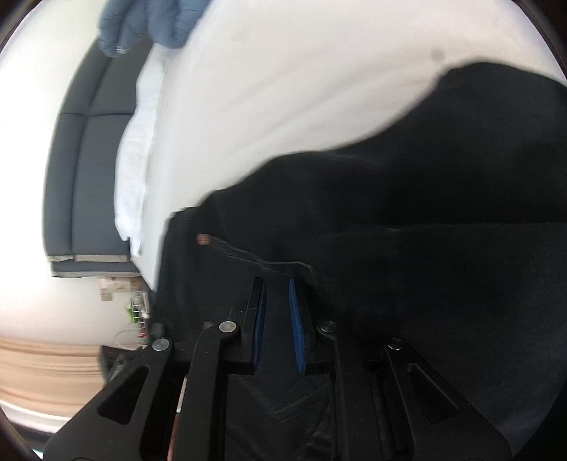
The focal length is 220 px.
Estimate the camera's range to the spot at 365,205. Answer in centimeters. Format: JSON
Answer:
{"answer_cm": 10.7}
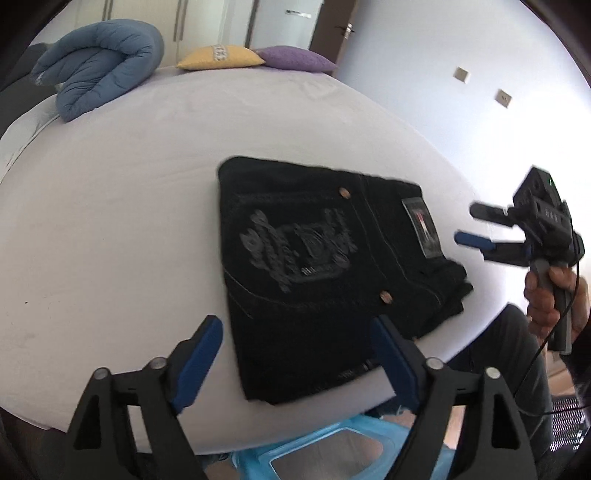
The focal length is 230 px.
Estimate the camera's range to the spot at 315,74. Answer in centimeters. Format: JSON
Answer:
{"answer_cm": 80.0}
